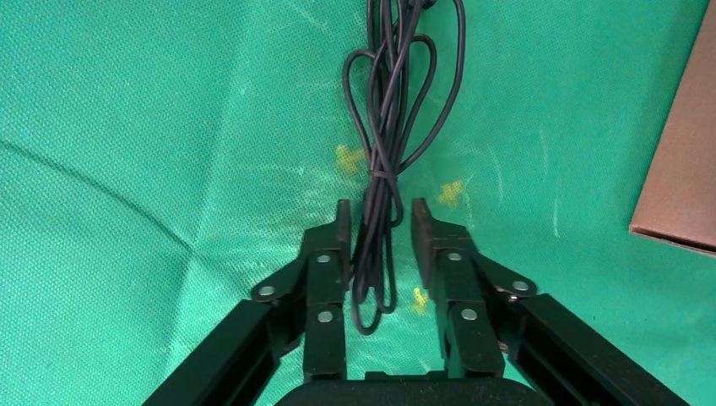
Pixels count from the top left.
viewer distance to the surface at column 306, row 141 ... 6.3 in
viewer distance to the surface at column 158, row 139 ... 5.7 in
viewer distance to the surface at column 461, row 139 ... 7.2 in
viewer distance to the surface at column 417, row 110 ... 6.6 in
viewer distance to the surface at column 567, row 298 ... 8.9 in
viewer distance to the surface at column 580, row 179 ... 8.3 in
